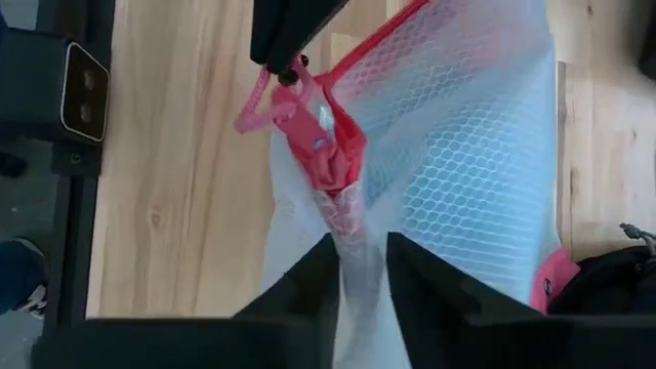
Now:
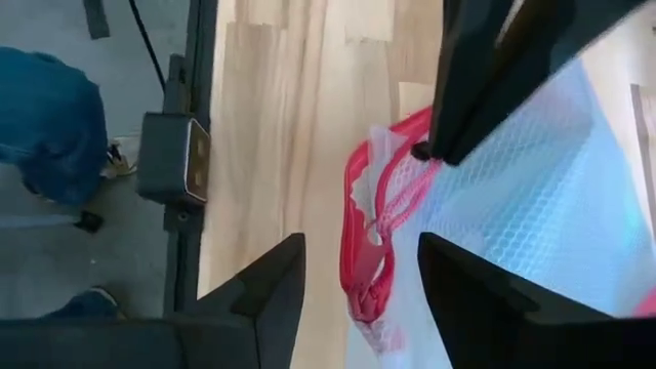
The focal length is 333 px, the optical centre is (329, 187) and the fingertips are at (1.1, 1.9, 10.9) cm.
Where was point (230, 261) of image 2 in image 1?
[131, 212]
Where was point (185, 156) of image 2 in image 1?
[61, 85]
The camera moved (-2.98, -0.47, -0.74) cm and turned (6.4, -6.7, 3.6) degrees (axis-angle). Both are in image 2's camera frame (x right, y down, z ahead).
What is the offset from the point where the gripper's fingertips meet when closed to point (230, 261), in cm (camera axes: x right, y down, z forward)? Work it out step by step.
In image 1: (131, 212)
Lens distortion: small
Without the rotation = (131, 212) rotated by (-6.4, 6.7, -3.6) degrees = (181, 258)
Parallax in x = 181 − 230 = -49 px
Pixels from centre = 181 − 329 = -148 px
Depth = (focal length × move right − pixels from centre × move ahead) ÷ parallax = (333 × (-2.98) − (-148) × (-0.74)) ÷ (-49) = (-992.34 − 109.52) ÷ (-49) = -1101.86 ÷ (-49) = 22.5 cm
Right of the camera = (x − centre x) × depth ÷ focal length = (230 − 329) × 22.5 ÷ 333 = -6.7 cm
Down from the camera = (y − centre y) × depth ÷ focal length = (261 − 187) × 22.5 ÷ 333 = 5.0 cm
From the fingertips = (right, down, depth) − fingertips = (-6.7, 5.0, 22.5) − (1.1, 1.9, 10.9) = (-7.8, 3.1, 11.6) cm
Would the fingertips close on that exact spot? no
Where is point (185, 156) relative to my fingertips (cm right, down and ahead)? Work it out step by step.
In image 1: (61, 85)
Lens distortion: small
Without the rotation = (61, 85) rotated by (-6.4, 6.7, -3.6) degrees = (121, 145)
Parallax in x = 121 − 185 = -64 px
Pixels from centre = 121 − 329 = -208 px
Depth = (focal length × move right − pixels from centre × move ahead) ÷ parallax = (333 × (-2.98) − (-208) × (-0.74)) ÷ (-64) = (-992.34 − 153.92) ÷ (-64) = -1146.26 ÷ (-64) = 17.9 cm
Right of the camera = (x − centre x) × depth ÷ focal length = (185 − 329) × 17.9 ÷ 333 = -7.7 cm
Down from the camera = (y − centre y) × depth ÷ focal length = (156 − 187) × 17.9 ÷ 333 = -1.7 cm
From the fingertips = (right, down, depth) − fingertips = (-7.7, -1.7, 17.9) − (1.1, 1.9, 10.9) = (-8.8, -3.6, 7.0) cm
Would the fingertips close on that exact spot? no
